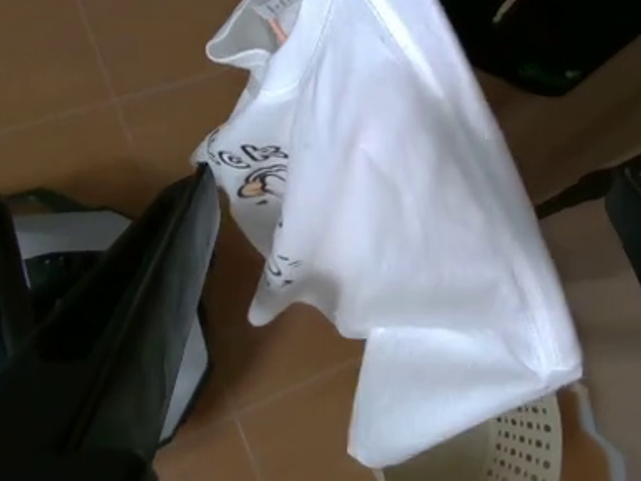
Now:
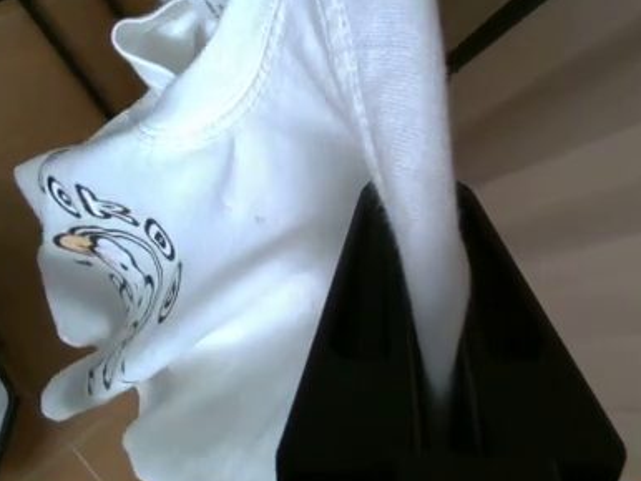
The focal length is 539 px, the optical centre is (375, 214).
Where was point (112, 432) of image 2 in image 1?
[267, 411]
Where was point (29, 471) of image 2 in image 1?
[201, 423]
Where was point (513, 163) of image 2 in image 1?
out of view
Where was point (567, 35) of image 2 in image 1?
out of view
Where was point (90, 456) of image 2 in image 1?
[247, 427]
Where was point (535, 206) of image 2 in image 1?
out of view
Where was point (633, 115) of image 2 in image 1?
out of view
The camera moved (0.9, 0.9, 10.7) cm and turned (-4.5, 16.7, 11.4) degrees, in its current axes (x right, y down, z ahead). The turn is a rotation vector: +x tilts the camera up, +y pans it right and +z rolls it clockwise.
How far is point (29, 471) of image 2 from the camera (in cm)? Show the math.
In image 1: (201, 423)
Lens distortion: too large to triangulate
Depth by eye ≈ 95.7 cm
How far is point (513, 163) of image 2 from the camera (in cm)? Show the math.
In image 1: out of view, so can't triangulate
Depth by eye ≈ 86.5 cm
